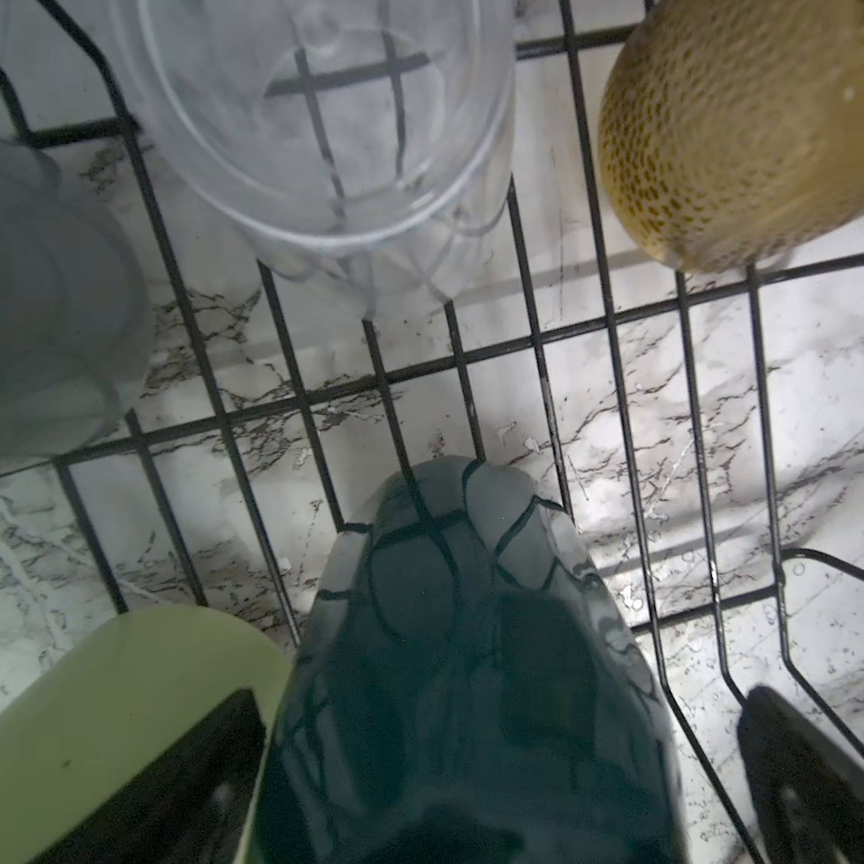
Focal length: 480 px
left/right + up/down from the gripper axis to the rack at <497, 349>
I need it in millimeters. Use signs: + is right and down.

(2, -38)

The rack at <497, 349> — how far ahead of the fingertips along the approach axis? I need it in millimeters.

101

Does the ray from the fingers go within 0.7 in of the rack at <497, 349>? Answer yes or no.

No.

